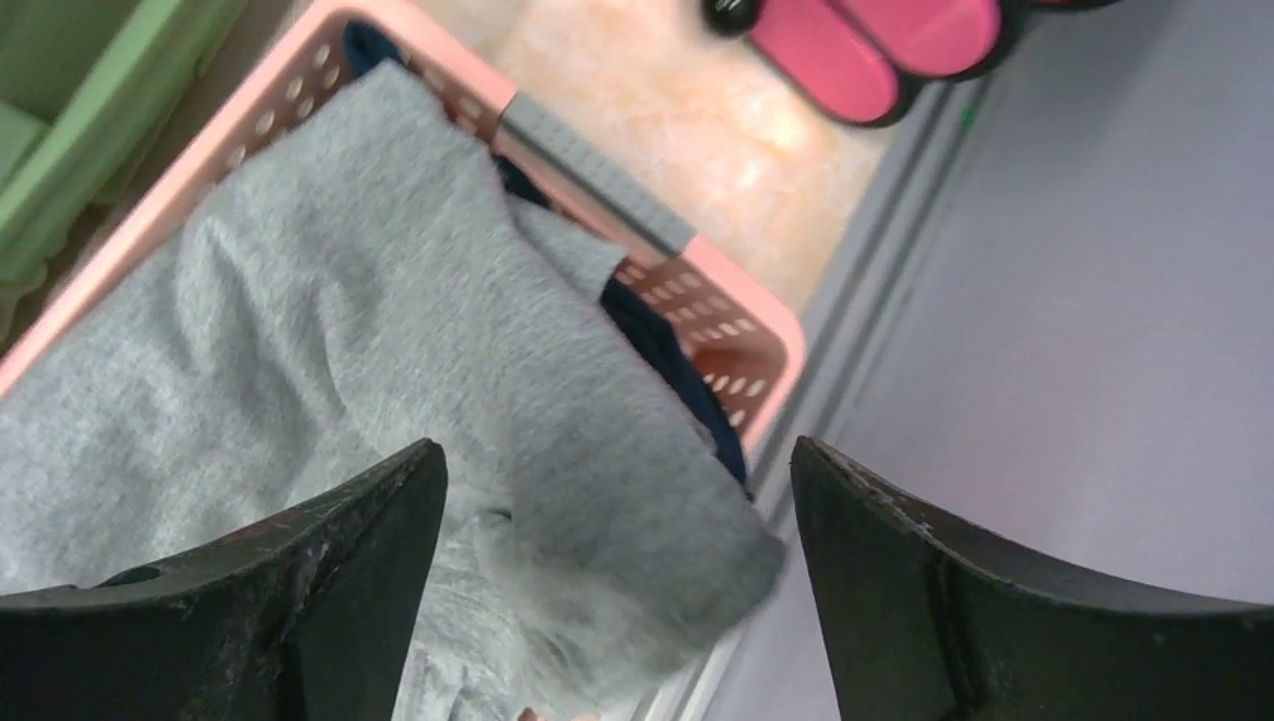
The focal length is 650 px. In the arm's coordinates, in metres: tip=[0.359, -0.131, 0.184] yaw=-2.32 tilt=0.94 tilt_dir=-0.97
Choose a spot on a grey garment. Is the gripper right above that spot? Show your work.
Grey garment: at (359, 314)
Going straight down, the gripper lands at: (604, 449)
Gap right in the image: about -0.064 m
Gap up in the image: about 0.038 m
Image right, in the arm's axes = (cos(yaw), sin(yaw)) = (cos(-2.32), sin(-2.32)) = (-0.681, -0.732)
Image up, in the arm's axes = (-sin(yaw), cos(yaw)) = (0.732, -0.681)
Move = gap right * image right + gap up * image up = -0.064 * (-0.681, -0.732) + 0.038 * (0.732, -0.681) = (0.071, 0.021) m
Target = tip + move = (0.359, -0.131) + (0.071, 0.021) = (0.430, -0.110) m
Distance to move = sqrt(0.071^2 + 0.021^2) = 0.074 m
Lined up (within 0.02 m)? 0.074 >= 0.02, so no
